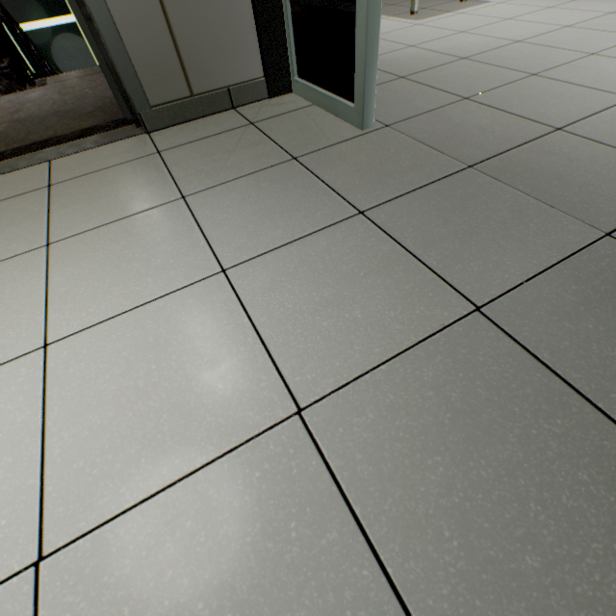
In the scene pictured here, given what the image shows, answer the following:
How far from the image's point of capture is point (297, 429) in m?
0.62

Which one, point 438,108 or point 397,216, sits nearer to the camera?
point 397,216

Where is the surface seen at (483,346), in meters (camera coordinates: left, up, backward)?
(-0.40, -0.09, -0.69)

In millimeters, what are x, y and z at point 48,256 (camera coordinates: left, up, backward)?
(894, 177, -1062)

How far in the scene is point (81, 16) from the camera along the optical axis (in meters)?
1.47

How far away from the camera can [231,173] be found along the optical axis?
131cm

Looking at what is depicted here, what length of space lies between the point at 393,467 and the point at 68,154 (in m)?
2.06

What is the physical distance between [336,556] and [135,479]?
393mm

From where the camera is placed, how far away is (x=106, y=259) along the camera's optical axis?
102cm

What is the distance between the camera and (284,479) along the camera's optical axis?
0.56 metres

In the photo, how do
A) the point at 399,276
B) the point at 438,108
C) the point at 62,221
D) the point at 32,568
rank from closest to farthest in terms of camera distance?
the point at 32,568 → the point at 399,276 → the point at 62,221 → the point at 438,108

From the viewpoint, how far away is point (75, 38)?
18.2 ft

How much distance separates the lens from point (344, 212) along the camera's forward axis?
41.9 inches

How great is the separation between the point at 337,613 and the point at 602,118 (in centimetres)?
195

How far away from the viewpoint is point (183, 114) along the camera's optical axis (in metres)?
1.70

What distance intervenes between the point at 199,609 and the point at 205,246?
2.87 feet

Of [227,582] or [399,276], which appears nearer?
[227,582]

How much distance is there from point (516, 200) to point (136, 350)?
1.24 m

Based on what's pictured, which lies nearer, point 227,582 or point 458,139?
point 227,582

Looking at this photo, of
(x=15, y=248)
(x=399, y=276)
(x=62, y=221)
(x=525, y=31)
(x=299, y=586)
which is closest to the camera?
(x=299, y=586)

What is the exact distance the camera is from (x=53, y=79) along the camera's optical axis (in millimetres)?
2674

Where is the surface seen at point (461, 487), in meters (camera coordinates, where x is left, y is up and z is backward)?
(-0.26, -0.31, -0.53)

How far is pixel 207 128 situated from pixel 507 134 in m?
1.45
